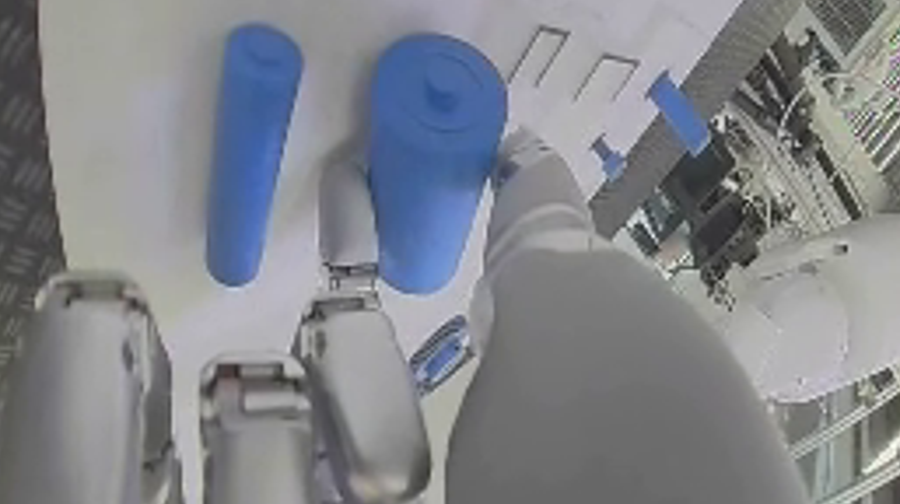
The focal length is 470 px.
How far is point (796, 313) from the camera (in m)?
0.306
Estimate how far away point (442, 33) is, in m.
0.118
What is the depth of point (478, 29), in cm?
12.6
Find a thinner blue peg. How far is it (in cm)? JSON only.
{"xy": [246, 152], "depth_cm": 8.6}
